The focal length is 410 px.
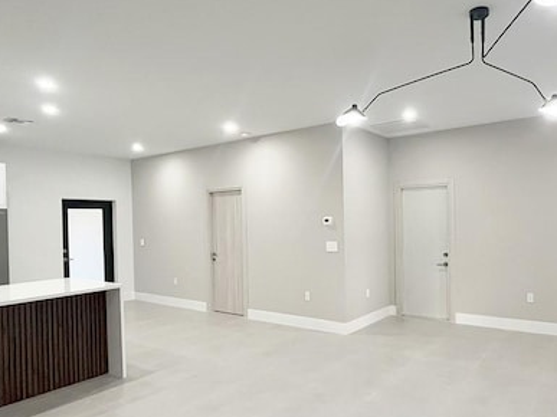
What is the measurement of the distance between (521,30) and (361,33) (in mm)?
1125

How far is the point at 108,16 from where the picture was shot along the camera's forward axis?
9.64ft

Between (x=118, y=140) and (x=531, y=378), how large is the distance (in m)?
6.47

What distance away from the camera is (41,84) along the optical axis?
4.30 meters

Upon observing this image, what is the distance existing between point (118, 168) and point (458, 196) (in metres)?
6.48

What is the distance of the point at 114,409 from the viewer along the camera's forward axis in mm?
3480

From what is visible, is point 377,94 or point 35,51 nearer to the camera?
point 35,51

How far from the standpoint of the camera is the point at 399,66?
359 centimetres

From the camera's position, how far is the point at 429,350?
14.8 ft

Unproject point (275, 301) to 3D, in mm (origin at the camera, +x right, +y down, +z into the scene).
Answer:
(-18, 1420, 6244)

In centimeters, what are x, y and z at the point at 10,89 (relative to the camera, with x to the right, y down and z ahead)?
(-253, -112, 451)

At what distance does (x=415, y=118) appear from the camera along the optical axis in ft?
17.5

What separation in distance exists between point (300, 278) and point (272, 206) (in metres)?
1.19

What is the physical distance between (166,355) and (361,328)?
2.57 m

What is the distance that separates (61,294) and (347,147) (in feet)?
12.1

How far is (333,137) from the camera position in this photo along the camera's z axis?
18.6 feet

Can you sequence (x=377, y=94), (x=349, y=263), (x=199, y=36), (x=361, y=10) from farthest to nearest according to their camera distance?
(x=349, y=263), (x=377, y=94), (x=199, y=36), (x=361, y=10)

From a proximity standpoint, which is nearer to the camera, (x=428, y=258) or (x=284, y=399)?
(x=284, y=399)

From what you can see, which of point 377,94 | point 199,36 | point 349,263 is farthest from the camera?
point 349,263

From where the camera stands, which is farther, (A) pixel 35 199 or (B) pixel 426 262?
(A) pixel 35 199

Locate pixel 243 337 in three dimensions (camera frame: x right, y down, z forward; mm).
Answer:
(-435, 1721, 5482)

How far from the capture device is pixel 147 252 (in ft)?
28.0

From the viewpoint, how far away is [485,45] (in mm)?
3118
